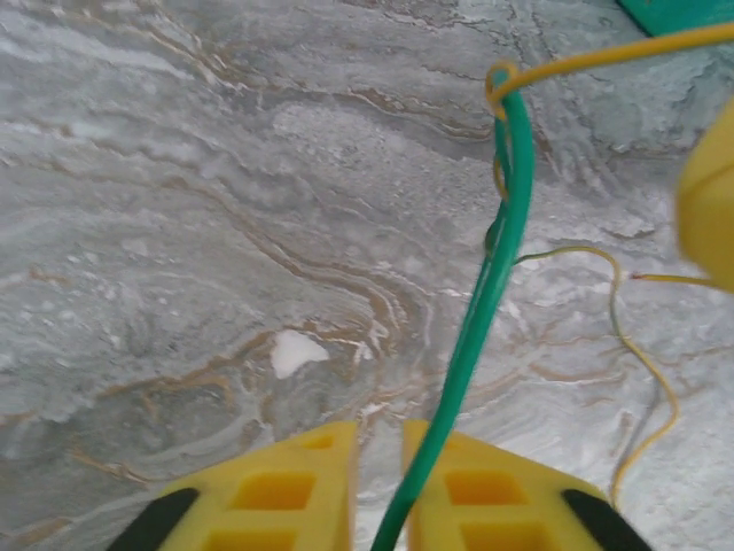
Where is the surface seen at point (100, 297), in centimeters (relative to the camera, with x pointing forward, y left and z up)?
(16.5, 10.1, -0.8)

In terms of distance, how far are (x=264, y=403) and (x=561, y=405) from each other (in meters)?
0.127

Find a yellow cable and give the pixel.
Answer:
(596, 55)

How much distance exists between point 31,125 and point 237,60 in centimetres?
10.1

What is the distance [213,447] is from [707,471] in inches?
8.43

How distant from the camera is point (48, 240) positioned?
169mm

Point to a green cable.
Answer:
(482, 299)

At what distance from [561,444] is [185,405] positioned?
0.151 meters

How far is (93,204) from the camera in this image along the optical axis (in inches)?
7.08

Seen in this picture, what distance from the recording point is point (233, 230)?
192 millimetres

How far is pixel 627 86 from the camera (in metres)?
0.329

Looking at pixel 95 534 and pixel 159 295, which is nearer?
pixel 95 534

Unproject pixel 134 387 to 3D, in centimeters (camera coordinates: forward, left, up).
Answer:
(15.5, 8.3, -3.9)

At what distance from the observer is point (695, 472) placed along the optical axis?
0.200 m

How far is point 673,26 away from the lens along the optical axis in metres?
0.355

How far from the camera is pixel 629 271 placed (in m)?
0.245

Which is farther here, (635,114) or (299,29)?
(635,114)

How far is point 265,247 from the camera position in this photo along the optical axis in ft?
0.631

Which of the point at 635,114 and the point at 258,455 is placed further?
the point at 635,114
